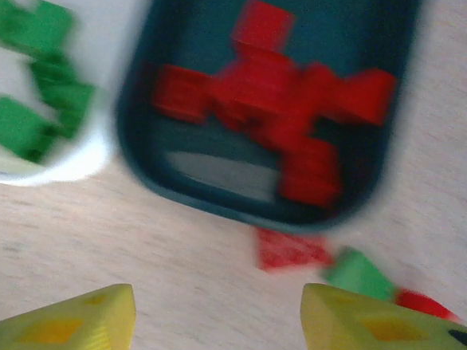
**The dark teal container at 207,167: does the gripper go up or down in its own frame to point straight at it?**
Down.

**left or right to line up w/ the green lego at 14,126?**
Left.

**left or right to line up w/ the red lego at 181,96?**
Left.

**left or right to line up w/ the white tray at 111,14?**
Left.

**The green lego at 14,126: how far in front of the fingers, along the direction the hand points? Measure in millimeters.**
135 millimeters.

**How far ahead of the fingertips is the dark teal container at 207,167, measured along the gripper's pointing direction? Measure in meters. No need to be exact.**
0.15 meters.

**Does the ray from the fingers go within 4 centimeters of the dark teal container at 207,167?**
Yes.

